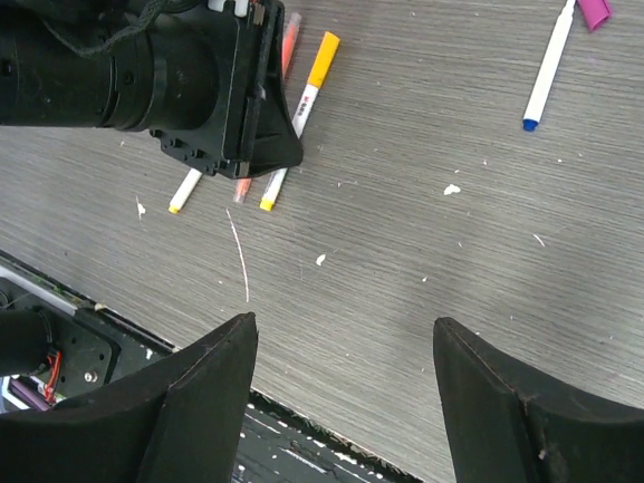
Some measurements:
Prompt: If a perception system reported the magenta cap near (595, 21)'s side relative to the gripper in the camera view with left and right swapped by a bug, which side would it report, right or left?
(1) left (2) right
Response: (1) left

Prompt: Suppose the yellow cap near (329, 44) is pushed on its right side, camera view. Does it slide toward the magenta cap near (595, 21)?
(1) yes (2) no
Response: (2) no

